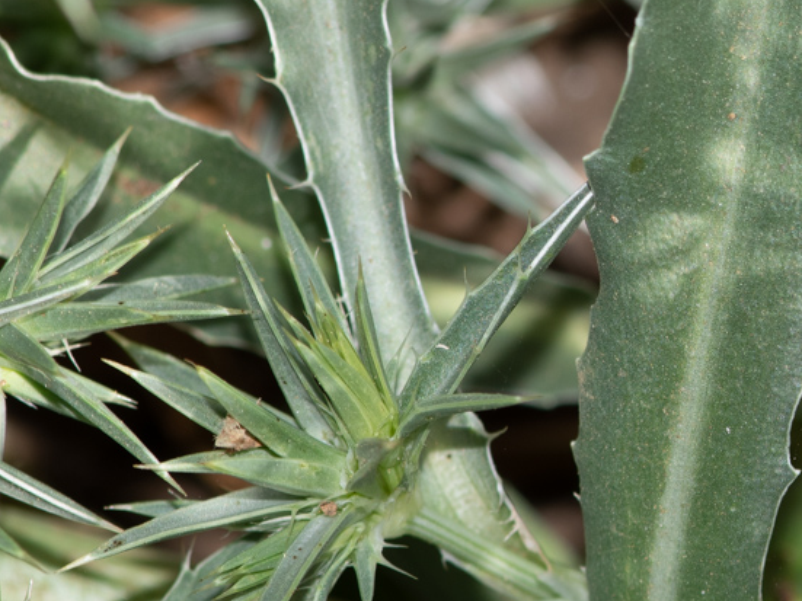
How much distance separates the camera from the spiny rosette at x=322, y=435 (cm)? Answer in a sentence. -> The spiny rosette at x=322, y=435 has a depth from the camera of 14.0 cm.
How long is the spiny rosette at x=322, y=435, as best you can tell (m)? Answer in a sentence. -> End to end, the spiny rosette at x=322, y=435 spans about 0.038 m.
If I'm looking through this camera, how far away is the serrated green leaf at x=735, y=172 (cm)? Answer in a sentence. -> The z-distance from the camera to the serrated green leaf at x=735, y=172 is 14.2 cm.
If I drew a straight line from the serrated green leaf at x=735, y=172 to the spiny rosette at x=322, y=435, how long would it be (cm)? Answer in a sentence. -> The estimated distance from the spiny rosette at x=322, y=435 to the serrated green leaf at x=735, y=172 is 3.5 cm.
